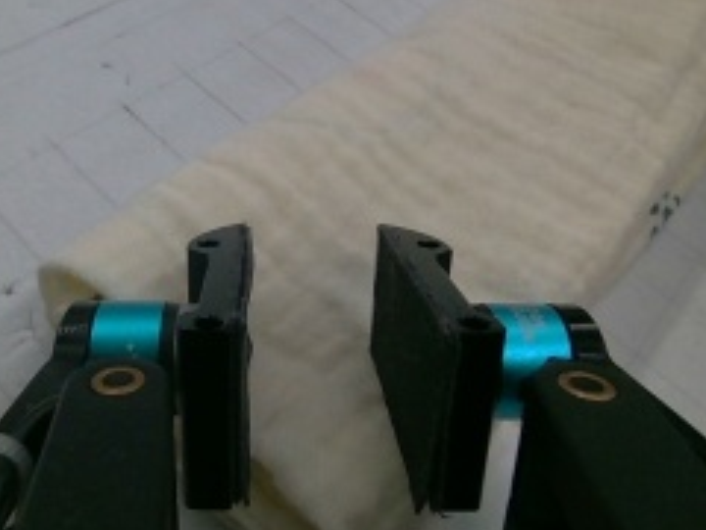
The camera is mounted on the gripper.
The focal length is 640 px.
Guess how far point (489, 272) is from the lens. Give it in millimeters. -> 109
farther from camera: point (289, 131) or point (322, 460)? -> point (289, 131)
Along the viewing direction, how far away is point (516, 398) (millimeters)? -> 79
Which one is closer up, point (357, 449) or point (575, 260)? -> point (357, 449)
From the camera's point of view, is point (457, 104) more than 100 mm away? (Y/N) -> Y.
Estimate, in the real 3D scene, the distance from point (457, 104) to point (516, 398). Give it in millimeters. -> 77
How far is point (489, 272) away from point (357, 449) (millimeters)? -> 38
